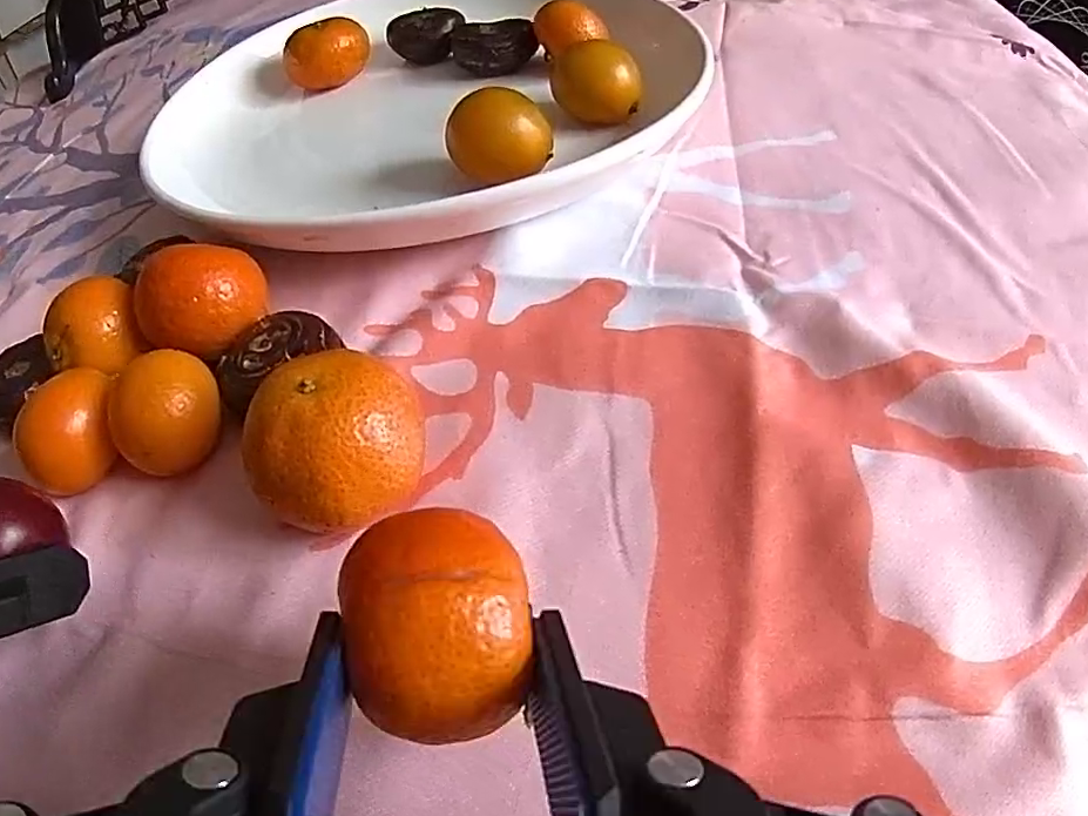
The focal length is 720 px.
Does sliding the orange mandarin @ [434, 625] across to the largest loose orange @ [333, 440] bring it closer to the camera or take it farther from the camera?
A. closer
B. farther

B

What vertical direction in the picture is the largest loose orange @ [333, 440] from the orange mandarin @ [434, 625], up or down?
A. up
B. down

A

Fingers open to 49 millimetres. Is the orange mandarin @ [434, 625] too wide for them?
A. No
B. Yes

A

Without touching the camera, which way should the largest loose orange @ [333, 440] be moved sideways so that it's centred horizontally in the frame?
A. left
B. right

B

